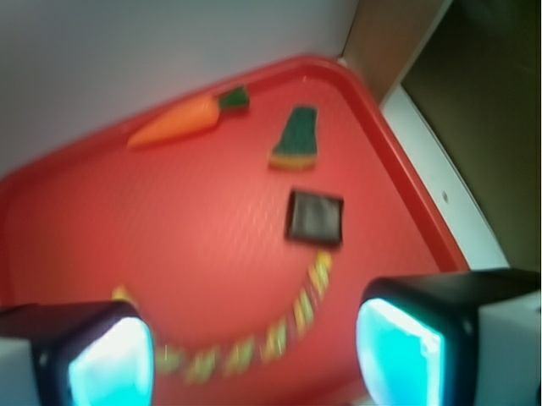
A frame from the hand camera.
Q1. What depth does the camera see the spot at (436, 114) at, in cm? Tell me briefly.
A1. Roughly 26.8 centimeters from the viewpoint.

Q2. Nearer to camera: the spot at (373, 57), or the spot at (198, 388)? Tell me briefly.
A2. Looks like the spot at (198, 388).

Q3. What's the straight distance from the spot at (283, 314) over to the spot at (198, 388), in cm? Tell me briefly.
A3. 9.3 centimeters

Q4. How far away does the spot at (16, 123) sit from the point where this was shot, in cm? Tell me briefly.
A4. Maybe 22.3 centimeters.

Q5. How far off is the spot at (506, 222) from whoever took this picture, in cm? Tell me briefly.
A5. It's roughly 23.7 centimeters from the lens.

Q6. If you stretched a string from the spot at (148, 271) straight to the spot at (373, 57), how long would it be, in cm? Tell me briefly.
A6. Roughly 29.1 centimeters in a straight line.

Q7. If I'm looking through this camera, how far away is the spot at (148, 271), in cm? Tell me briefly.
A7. Close to 24.8 centimeters.

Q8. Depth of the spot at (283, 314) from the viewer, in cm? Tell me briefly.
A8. Maybe 23.8 centimeters.

